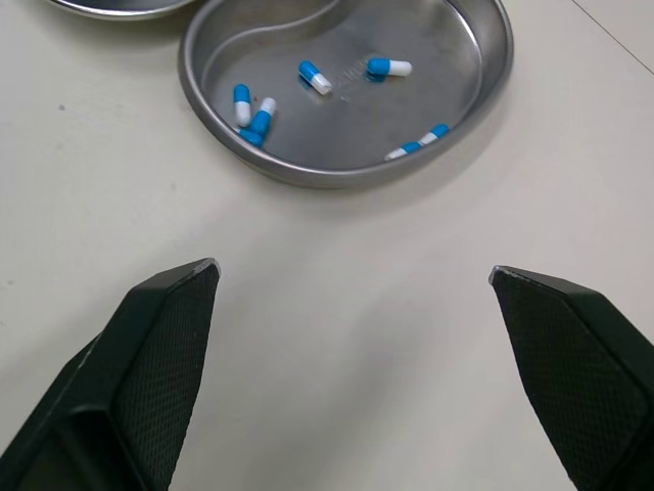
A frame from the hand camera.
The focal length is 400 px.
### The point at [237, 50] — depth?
19.3 cm.

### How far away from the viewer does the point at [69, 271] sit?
14.9 cm.

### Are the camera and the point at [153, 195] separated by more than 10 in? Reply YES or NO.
NO.

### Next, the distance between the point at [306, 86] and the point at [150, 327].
16.2 cm.

